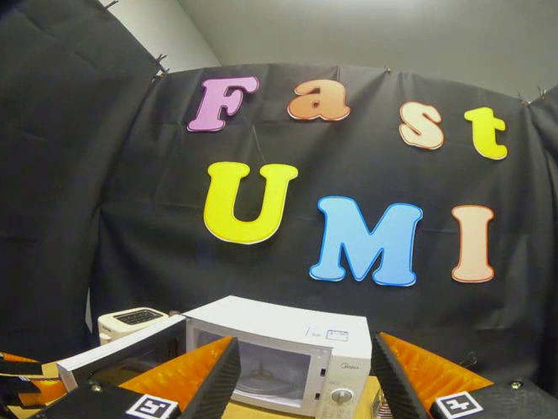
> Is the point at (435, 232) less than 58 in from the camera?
yes
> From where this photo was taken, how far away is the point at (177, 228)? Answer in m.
approximately 0.91 m
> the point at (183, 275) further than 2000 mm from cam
no
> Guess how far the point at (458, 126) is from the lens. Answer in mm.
approximately 817 mm
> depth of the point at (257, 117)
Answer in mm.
approximately 979 mm
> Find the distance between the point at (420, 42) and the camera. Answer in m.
approximately 1.60 m
